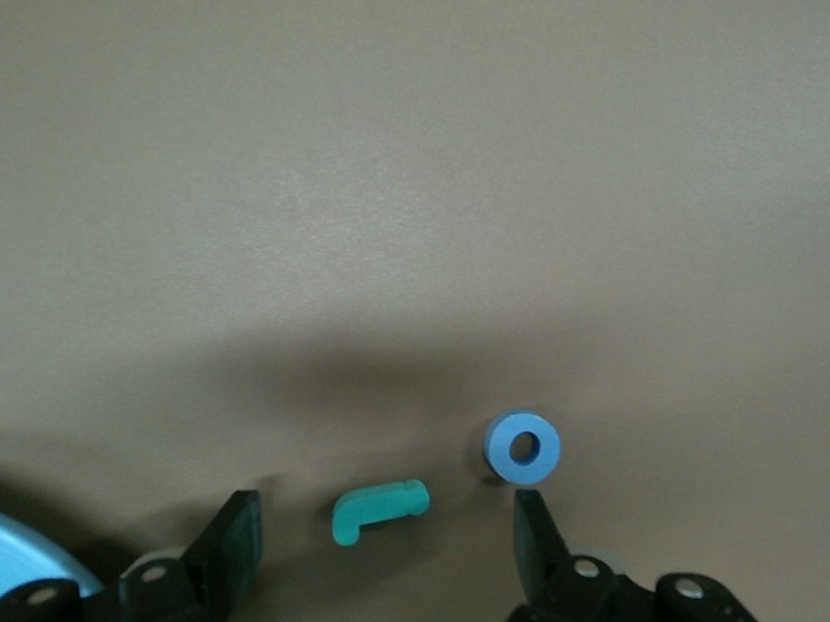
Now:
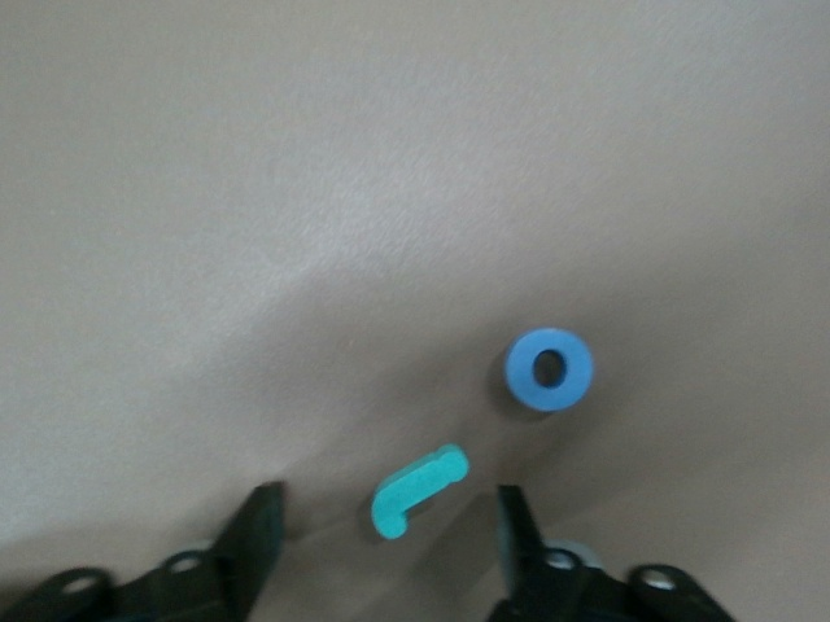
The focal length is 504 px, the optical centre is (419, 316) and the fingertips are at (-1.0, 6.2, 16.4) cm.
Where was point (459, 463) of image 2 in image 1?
[422, 499]
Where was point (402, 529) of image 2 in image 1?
[355, 540]
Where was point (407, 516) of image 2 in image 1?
[362, 530]
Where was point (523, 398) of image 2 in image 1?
[497, 467]
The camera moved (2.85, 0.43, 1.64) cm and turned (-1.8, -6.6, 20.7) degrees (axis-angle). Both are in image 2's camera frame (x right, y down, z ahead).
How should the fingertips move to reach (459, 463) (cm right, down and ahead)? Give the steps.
In image 1: (422, 499)
Lens distortion: small
Without the rotation = (422, 499) rotated by (1.8, 6.6, -20.7) degrees = (541, 461)
Shift in x = 541 - 459 = 82 px
Pixels from centre = 541 - 419 = 122 px
Depth = (focal length * move right - pixels from centre * move ahead) / shift = (504 * 2.85 - 122 * 1.64) / 82 = (1436.4 - 200.08) / 82 = 1236.32 / 82 = 15.1 cm
Right of the camera = (x - centre x) * depth / focal length = (459 - 419) * 15.1 / 504 = 1.2 cm
Down from the camera = (y - centre y) * depth / focal length = (463 - 316) * 15.1 / 504 = 4.4 cm
Offset = (right, down, depth) - fingertips = (1.2, 4.4, 15.1) - (-1.0, 6.2, 16.4) = (2.2, -1.8, -1.3) cm
Between the fingers? no
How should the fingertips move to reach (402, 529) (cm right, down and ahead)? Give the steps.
In image 1: (355, 540)
Lens distortion: small
Without the rotation = (355, 540) rotated by (1.8, 6.6, -20.7) degrees = (492, 520)
Shift in x = 492 - 402 = 90 px
Pixels from centre = 492 - 419 = 73 px
Depth = (focal length * move right - pixels from centre * move ahead) / shift = (504 * 2.85 - 73 * 1.64) / 90 = (1436.4 - 119.72) / 90 = 1316.68 / 90 = 14.6 cm
Right of the camera = (x - centre x) * depth / focal length = (402 - 419) * 14.6 / 504 = -0.5 cm
Down from the camera = (y - centre y) * depth / focal length = (529 - 316) * 14.6 / 504 = 6.2 cm
Offset = (right, down, depth) - fingertips = (-0.5, 6.2, 14.6) - (-1.0, 6.2, 16.4) = (0.5, 0.0, -1.8) cm
Between the fingers? yes
